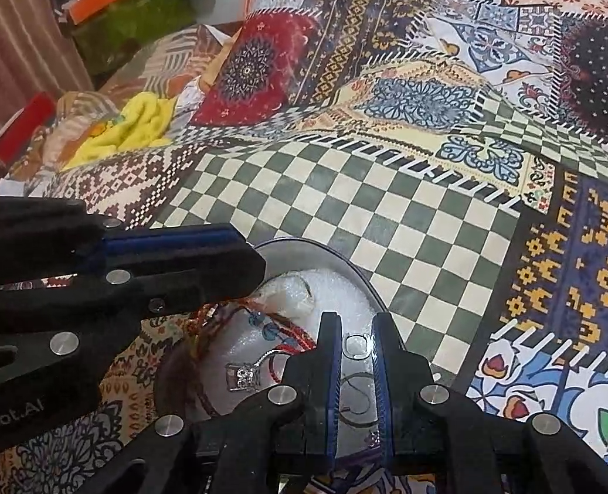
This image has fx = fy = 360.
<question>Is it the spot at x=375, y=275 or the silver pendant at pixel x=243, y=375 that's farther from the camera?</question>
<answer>The spot at x=375, y=275 is deeper.</answer>
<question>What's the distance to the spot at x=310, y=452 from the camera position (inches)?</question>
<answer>Roughly 2.7 inches from the viewpoint.</answer>
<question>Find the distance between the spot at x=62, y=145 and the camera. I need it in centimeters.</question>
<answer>About 72.6 centimeters.</answer>
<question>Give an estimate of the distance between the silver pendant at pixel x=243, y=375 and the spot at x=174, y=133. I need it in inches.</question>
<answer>It's about 19.6 inches.</answer>
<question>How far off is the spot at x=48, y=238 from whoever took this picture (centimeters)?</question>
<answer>It's 9.9 centimeters away.</answer>
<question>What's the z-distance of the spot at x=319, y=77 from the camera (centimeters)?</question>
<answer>That's 44.4 centimeters.</answer>
